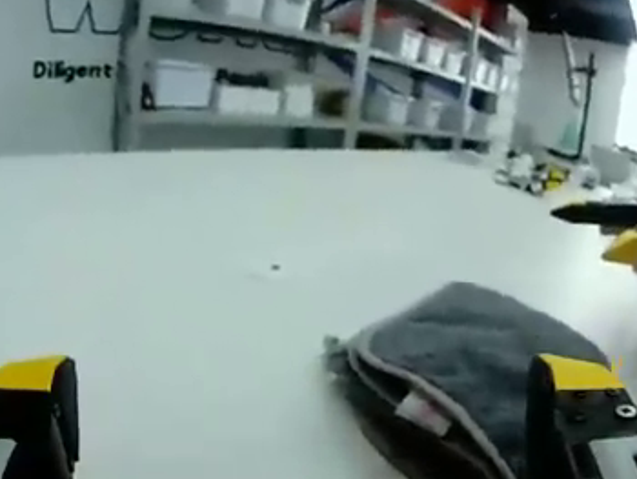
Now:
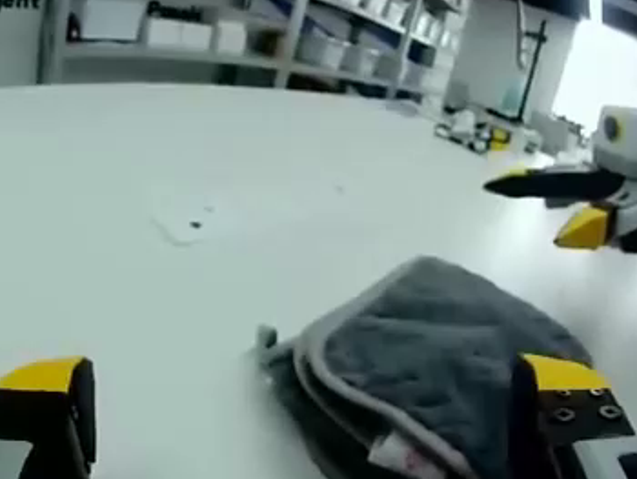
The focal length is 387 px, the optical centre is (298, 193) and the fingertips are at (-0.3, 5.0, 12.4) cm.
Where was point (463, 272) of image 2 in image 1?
[491, 292]
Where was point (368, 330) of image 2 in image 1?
[405, 329]
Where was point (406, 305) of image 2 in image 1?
[438, 313]
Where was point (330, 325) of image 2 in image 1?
[376, 326]
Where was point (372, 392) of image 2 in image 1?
[400, 364]
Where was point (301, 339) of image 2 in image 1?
[354, 339]
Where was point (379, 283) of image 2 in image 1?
[419, 299]
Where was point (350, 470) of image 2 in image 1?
[389, 434]
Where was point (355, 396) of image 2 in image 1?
[389, 367]
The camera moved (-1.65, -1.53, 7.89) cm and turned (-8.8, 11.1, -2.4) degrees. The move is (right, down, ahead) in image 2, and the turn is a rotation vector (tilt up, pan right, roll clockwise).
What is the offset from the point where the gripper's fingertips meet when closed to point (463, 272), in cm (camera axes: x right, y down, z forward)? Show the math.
Match in image 1: (491, 292)
Lens distortion: too large to triangulate
Depth: about 27.1 cm
Right of the camera: about 12.6 cm
Down from the camera: about 6.0 cm
From the fingertips = (right, down, depth) - fingertips = (12.6, 6.0, 27.1) - (-0.3, 5.0, 12.4) = (12.9, 1.0, 14.7) cm
Is that point where the fingertips would close? no
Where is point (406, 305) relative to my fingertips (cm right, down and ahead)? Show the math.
Match in image 1: (438, 313)
Lens distortion: too large to triangulate
Depth: about 22.1 cm
Right of the camera: about 6.6 cm
Down from the camera: about 6.8 cm
From the fingertips = (right, down, depth) - fingertips = (6.6, 6.8, 22.1) - (-0.3, 5.0, 12.4) = (6.9, 1.8, 9.7) cm
Is that point where the fingertips would close? no
